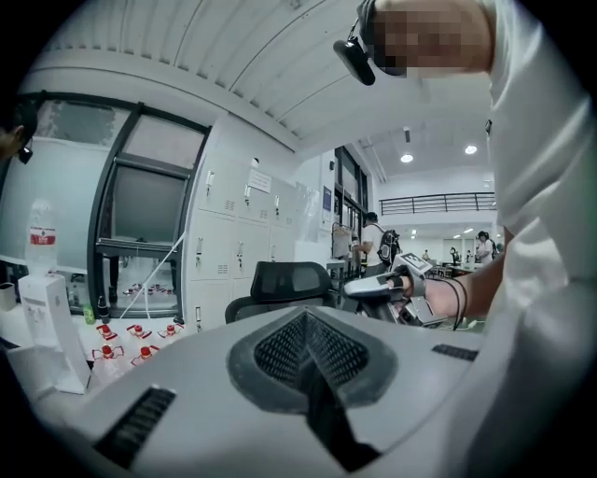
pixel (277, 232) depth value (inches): 49
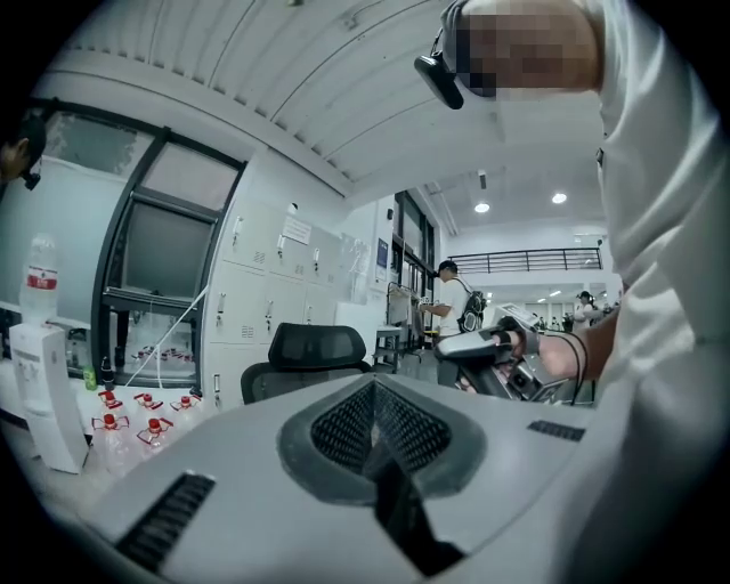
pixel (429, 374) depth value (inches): 112
